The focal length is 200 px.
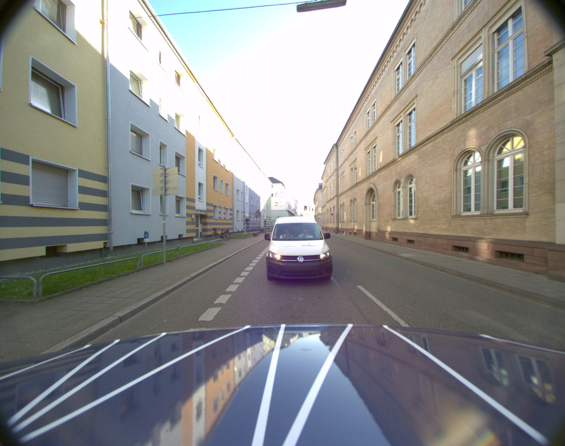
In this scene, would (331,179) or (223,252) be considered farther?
(331,179)

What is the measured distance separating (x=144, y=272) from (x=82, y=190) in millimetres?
3738

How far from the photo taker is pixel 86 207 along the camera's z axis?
6991 millimetres

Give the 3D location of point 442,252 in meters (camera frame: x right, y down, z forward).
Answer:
(7.45, 1.28, 9.32)

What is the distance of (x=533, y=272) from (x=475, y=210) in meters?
3.03

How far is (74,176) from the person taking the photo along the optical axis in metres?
6.61

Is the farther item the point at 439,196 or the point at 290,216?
the point at 290,216

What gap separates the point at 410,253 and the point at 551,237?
210 inches

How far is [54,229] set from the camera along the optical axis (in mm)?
6020

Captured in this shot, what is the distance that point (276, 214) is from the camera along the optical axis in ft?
218

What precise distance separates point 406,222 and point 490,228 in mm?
5319

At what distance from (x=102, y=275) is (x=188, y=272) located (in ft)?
6.93

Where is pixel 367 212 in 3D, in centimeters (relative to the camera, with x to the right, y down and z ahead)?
(815, -120, 1926)

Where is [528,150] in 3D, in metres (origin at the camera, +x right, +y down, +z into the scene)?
(7.30, -2.22, 5.92)

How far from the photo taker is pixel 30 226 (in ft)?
17.9

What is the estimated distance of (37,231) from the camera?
5.60 m

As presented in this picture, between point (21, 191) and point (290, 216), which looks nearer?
point (21, 191)

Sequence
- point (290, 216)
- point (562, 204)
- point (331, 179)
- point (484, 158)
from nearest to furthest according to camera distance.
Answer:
point (562, 204) → point (484, 158) → point (331, 179) → point (290, 216)

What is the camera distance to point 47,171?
20.0 ft

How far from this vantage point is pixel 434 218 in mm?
9927

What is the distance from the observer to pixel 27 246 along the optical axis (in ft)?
17.6

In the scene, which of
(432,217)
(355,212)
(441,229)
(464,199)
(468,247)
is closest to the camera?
(468,247)

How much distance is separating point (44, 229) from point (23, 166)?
1.77 meters
